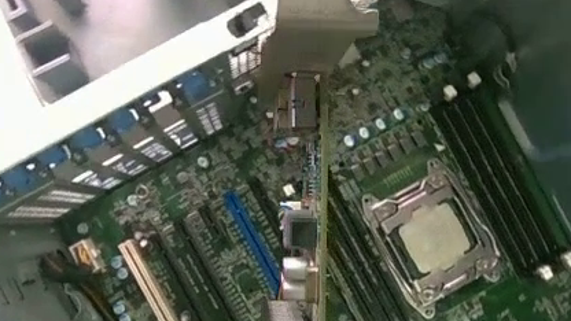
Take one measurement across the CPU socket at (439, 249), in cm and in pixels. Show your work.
True size ≈ 8.2 cm
Endpoints: (407, 188), (460, 287)
Apparent size = √((460 − 407)² + (287 − 188)²) = 112 px
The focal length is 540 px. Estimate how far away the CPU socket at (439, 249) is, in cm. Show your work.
Depth = focal length × true size ÷ apparent size = 540 × 8.2 ÷ 112 = 39.5 cm
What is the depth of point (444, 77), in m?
0.399
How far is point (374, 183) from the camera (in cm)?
39.8
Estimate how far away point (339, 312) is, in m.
0.397
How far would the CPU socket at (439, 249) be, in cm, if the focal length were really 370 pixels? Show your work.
Depth = focal length × true size ÷ apparent size = 370 × 8.2 ÷ 112 = 27.1 cm
